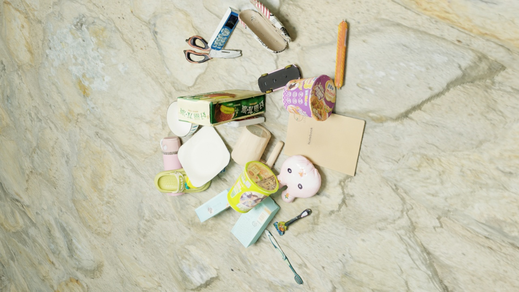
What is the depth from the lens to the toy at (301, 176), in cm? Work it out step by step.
Edge pixels: (293, 155), (293, 200)
True size across the line of sight ≈ 12.5 cm
Size in the image = 200 − 155 = 45 px
Focal length ≈ 370 px
Depth = focal length × true size / size in the image = 370 × 12.5 / 45 = 102.8 cm
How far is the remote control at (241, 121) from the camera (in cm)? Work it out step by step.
Edge pixels: (224, 125), (264, 117)
True size across the line of sight ≈ 11.2 cm
Size in the image = √((264 − 224)² + (125 − 117)²) = 41 px
Depth = focal length × true size / size in the image = 370 × 11.2 / 41 = 101.1 cm
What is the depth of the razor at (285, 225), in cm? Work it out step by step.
Edge pixels: (276, 230), (309, 208)
True size across the line of sight ≈ 11.4 cm
Size in the image = √((309 − 276)² + (230 − 208)²) = 40 px
Depth = focal length × true size / size in the image = 370 × 11.4 / 40 = 105.5 cm
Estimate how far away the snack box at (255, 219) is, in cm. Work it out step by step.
Edge pixels: (271, 198), (239, 241)
True size across the line of sight ≈ 16.4 cm
Size in the image = √((271 − 239)² + (241 − 198)²) = 54 px
Depth = focal length × true size / size in the image = 370 × 16.4 / 54 = 112.4 cm
